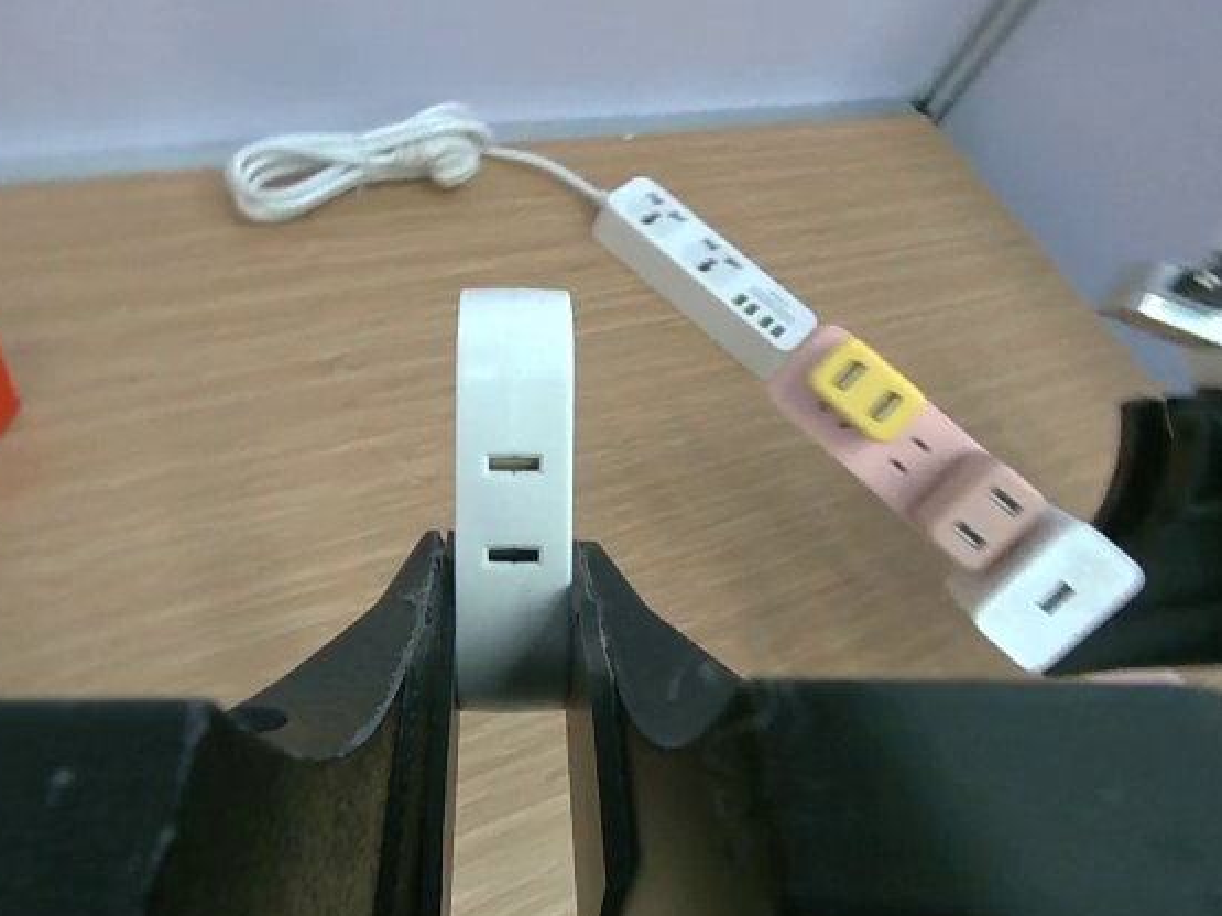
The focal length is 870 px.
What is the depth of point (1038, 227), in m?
0.769
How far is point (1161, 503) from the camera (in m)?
0.349
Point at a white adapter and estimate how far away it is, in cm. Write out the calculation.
Pixel: (714, 285)
Edges: (674, 305), (727, 243)
Size in pixels = √((727 - 674)² + (305 - 243)²) = 82 px
True size ≈ 5.5 cm
Depth = focal length · true size / size in pixels = 870 · 5.5 / 82 = 58.4 cm
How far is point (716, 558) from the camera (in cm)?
48.0
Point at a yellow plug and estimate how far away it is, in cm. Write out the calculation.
Pixel: (850, 379)
Edges: (829, 358), (906, 426)
Size in pixels = √((906 - 829)² + (426 - 358)²) = 103 px
True size ≈ 3.9 cm
Depth = focal length · true size / size in pixels = 870 · 3.9 / 103 = 32.9 cm
